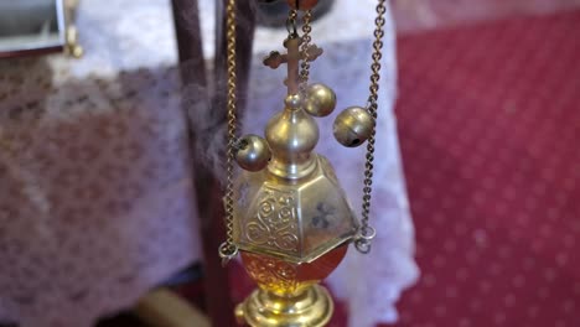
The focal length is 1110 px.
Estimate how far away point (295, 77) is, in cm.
79.4
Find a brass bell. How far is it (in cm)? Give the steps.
Pixel: (353, 126)
Edge pixels: (337, 140), (368, 113)
Size in pixels = √((368 - 337)² + (140 - 113)²) = 41 px
Physical size ≈ 2.9 cm
Distance = focal length · physical size / size in pixels = 1110 · 2.9 / 41 = 78.5 cm
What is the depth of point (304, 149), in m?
0.792
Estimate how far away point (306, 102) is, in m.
0.800
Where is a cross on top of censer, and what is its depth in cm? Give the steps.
Pixel: (293, 61)
Edge pixels: (285, 82), (310, 45)
Size in pixels = √((310 - 285)² + (82 - 45)²) = 45 px
Physical size ≈ 3.2 cm
Distance = focal length · physical size / size in pixels = 1110 · 3.2 / 45 = 78.9 cm
